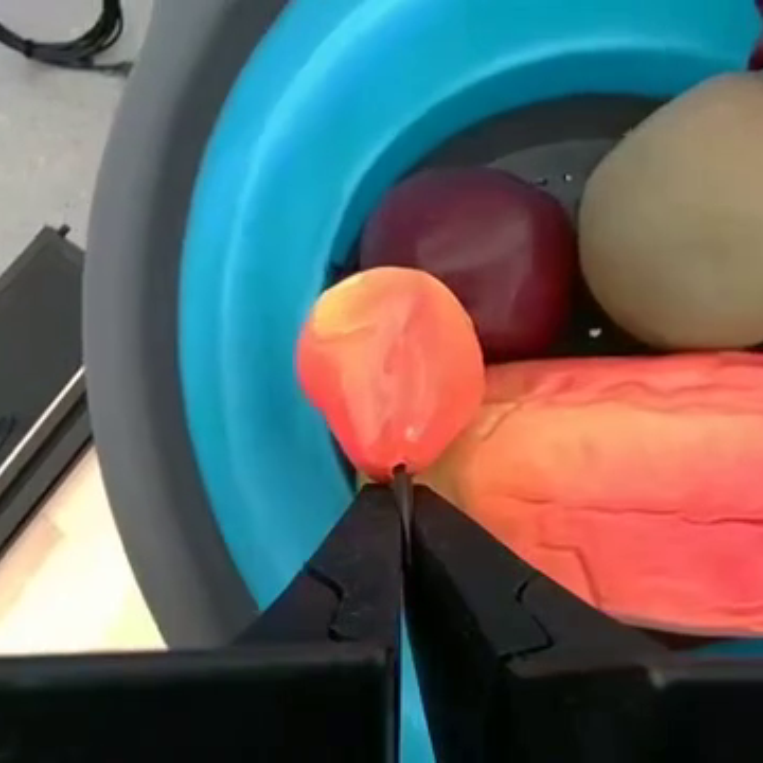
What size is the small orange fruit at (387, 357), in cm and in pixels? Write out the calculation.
True size: about 3.1 cm
Endpoints: (338, 284), (446, 443)
Size in the image = sqrt((446 - 338)^2 + (443 - 284)^2) = 192 px
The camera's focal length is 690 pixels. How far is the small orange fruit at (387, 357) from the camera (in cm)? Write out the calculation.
Distance from the camera = focal length * true size / size in the image = 690 * 3.1 / 192 = 11.1 cm
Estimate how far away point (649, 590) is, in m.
0.115
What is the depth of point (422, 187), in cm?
14.5
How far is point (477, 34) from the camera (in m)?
0.148
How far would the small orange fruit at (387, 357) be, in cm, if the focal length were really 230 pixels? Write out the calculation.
Distance from the camera = focal length * true size / size in the image = 230 * 3.1 / 192 = 3.7 cm
